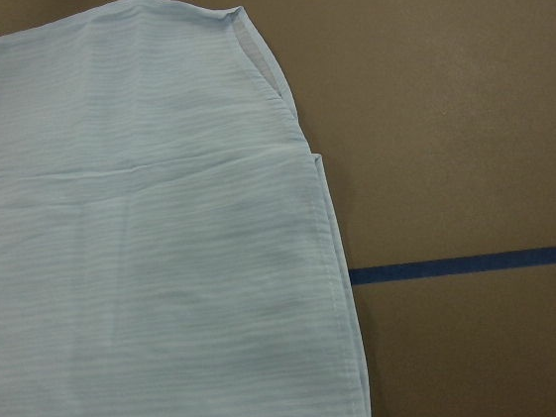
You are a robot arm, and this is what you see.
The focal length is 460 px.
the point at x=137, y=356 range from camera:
0.291 meters
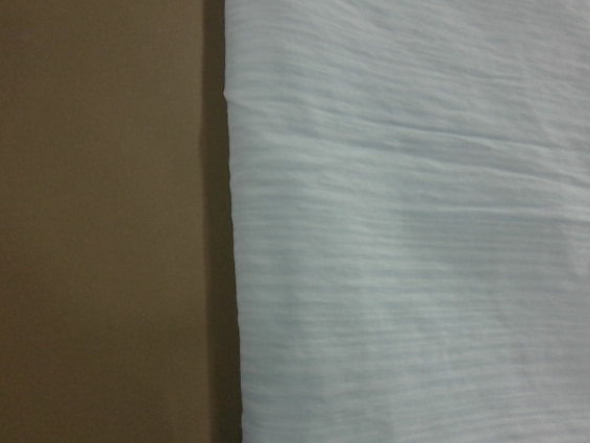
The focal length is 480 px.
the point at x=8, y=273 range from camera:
0.146 meters
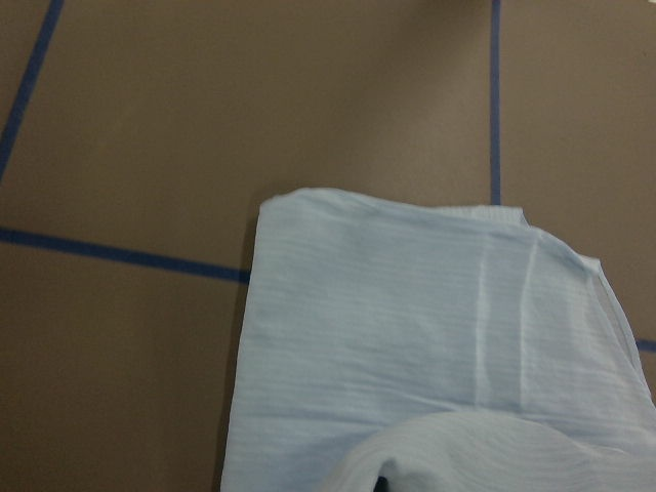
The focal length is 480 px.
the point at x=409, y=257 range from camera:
0.392 meters
